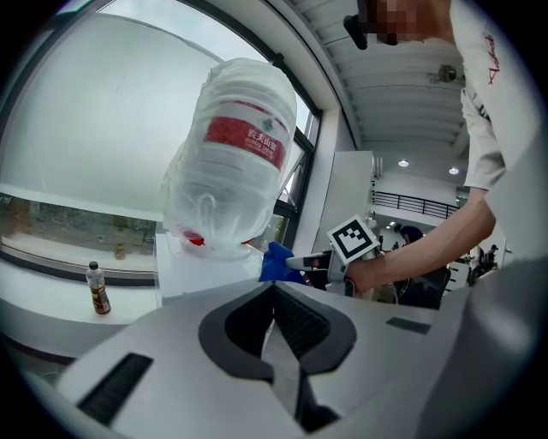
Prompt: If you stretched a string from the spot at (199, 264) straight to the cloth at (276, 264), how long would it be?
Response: Around 16.3cm.

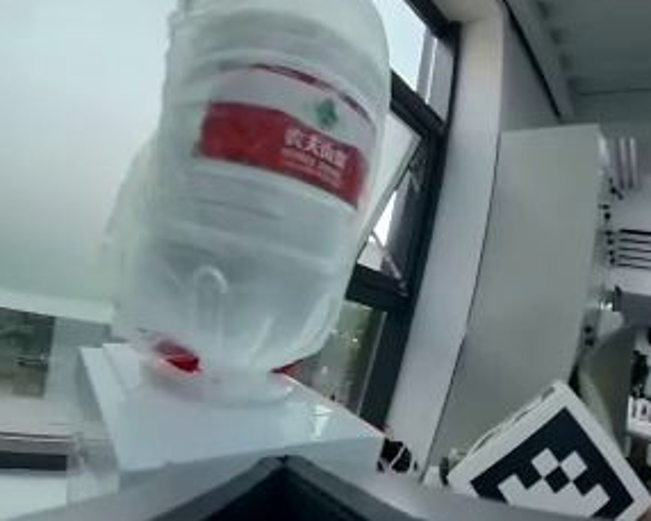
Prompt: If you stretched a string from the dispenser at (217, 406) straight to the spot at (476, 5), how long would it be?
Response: Around 211.1cm.

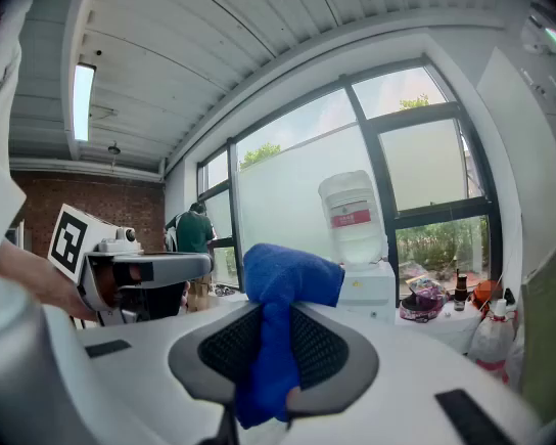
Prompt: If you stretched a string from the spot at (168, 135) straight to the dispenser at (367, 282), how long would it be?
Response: Around 322.4cm.

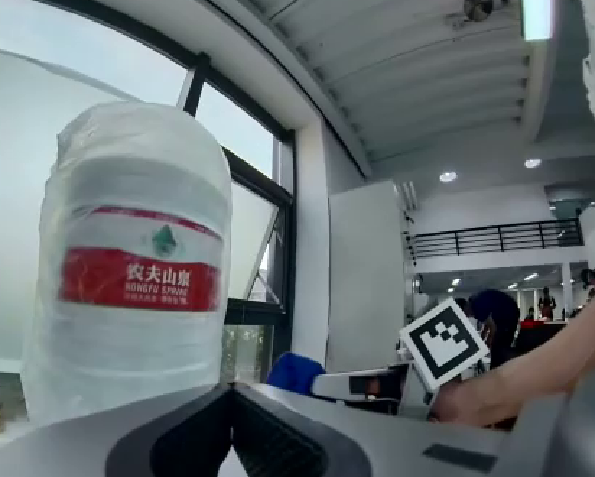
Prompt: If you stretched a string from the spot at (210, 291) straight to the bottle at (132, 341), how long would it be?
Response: Around 10.6cm.

